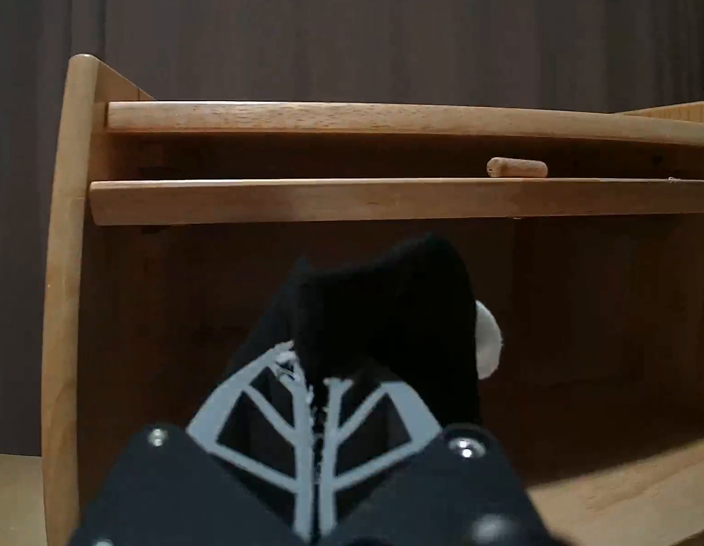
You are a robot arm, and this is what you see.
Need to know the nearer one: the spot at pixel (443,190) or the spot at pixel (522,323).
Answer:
It's the spot at pixel (443,190).
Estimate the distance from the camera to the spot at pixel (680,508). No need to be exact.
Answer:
That's 21 centimetres.
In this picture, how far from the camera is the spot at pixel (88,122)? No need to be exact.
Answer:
18 centimetres, roughly.
